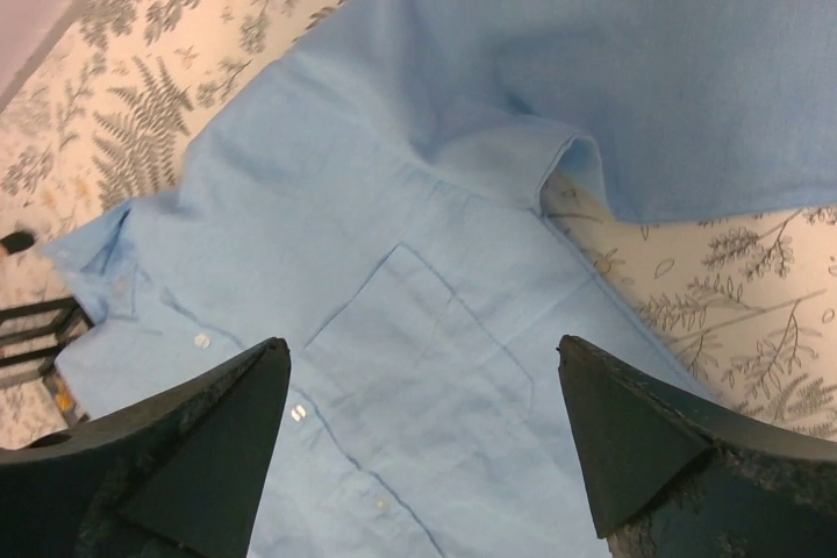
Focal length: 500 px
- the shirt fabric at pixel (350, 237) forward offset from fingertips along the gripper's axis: 151 millimetres.
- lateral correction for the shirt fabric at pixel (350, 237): Left 48 millimetres.
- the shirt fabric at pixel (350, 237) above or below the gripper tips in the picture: Above.
